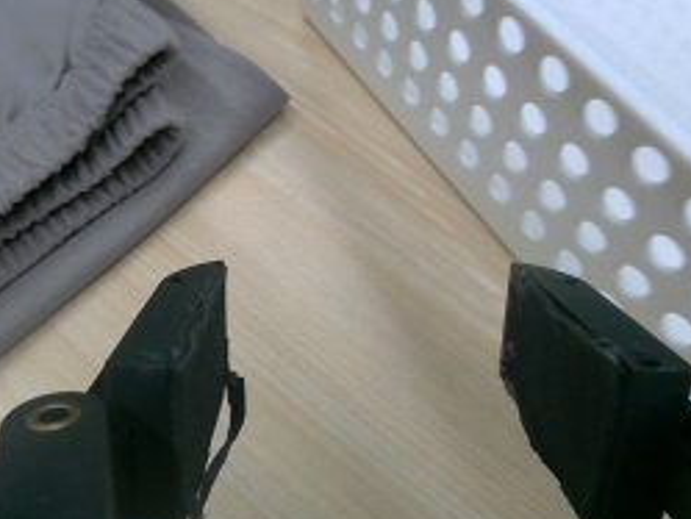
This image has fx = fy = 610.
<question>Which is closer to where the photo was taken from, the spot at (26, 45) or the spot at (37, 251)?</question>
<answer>The spot at (37, 251).</answer>
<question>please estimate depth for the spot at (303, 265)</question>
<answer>About 192 millimeters.</answer>
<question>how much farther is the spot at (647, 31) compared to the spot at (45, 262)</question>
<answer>About 73 millimeters.</answer>
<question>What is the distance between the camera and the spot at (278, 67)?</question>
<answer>About 230 millimeters.</answer>
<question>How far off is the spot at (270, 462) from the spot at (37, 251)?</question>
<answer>About 94 millimeters.</answer>
